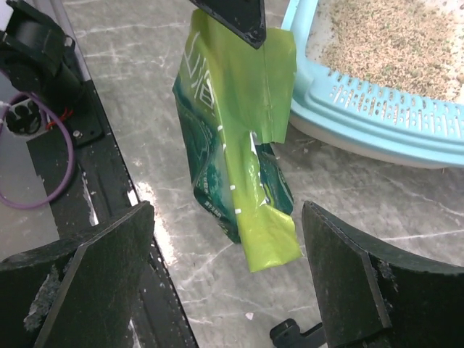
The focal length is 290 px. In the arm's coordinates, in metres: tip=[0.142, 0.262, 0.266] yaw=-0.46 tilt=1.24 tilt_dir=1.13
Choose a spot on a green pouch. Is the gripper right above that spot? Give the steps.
Green pouch: at (233, 90)
Spot straight below the gripper: (236, 234)
Gap right in the image ≈ -0.002 m
Gap up in the image ≈ 0.117 m
Image right, in the arm's axes = (cos(yaw), sin(yaw)) = (cos(-0.46), sin(-0.46)) = (0.896, -0.444)
Image up, in the arm's axes = (-sin(yaw), cos(yaw)) = (0.444, 0.896)
Move = gap right · image right + gap up · image up = -0.002 · (0.896, -0.444) + 0.117 · (0.444, 0.896) = (0.050, 0.106) m
New position = tip + move = (0.142, 0.262) + (0.050, 0.106) = (0.192, 0.368) m
Length of the move = √(0.050² + 0.106²) = 0.117 m
Lined up (within 0.02 m)? 0.117 ≥ 0.02, so no
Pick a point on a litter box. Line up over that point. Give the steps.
Litter box: at (370, 119)
Spot straight below the gripper: (236, 234)
Gap right in the image ≈ 0.151 m
Gap up in the image ≈ 0.139 m
Image right, in the arm's axes = (cos(yaw), sin(yaw)) = (cos(-0.46), sin(-0.46)) = (0.896, -0.444)
Image up, in the arm's axes = (-sin(yaw), cos(yaw)) = (0.444, 0.896)
Move = gap right · image right + gap up · image up = 0.151 · (0.896, -0.444) + 0.139 · (0.444, 0.896) = (0.197, 0.058) m
New position = tip + move = (0.142, 0.262) + (0.197, 0.058) = (0.339, 0.320) m
Length of the move = √(0.197² + 0.058²) = 0.205 m
Lined up to begin with (within 0.02 m)? 0.205 ≥ 0.02, so no
